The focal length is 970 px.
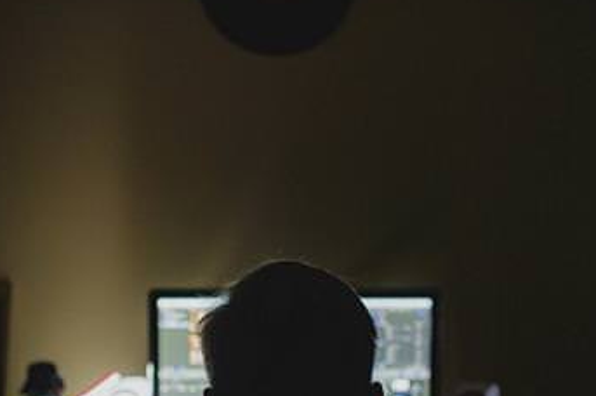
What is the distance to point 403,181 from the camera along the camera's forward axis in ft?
7.24

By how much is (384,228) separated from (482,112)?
344 mm

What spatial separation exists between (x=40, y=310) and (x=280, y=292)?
44.7 inches

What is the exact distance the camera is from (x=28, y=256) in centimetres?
218

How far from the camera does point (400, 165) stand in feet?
7.23

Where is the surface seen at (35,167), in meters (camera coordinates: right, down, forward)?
(-0.59, -0.07, 2.19)

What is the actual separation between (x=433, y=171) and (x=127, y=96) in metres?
0.71

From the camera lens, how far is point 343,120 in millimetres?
2201

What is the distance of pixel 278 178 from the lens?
7.21ft

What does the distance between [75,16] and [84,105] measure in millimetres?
197

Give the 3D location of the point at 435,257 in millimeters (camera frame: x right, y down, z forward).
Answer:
(313, 137, 2205)

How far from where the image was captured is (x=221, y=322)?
1.22 metres

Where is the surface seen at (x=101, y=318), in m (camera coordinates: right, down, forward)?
(-0.45, 0.27, 2.18)

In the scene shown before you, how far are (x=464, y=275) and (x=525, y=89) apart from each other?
0.44 m

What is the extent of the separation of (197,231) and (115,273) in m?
0.21

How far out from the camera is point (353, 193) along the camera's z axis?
7.21ft

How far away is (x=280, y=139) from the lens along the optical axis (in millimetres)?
2200

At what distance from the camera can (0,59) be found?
2.18 metres
